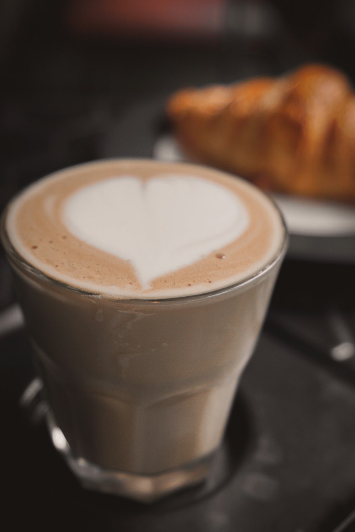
approx. length of the glass base: 52 mm.
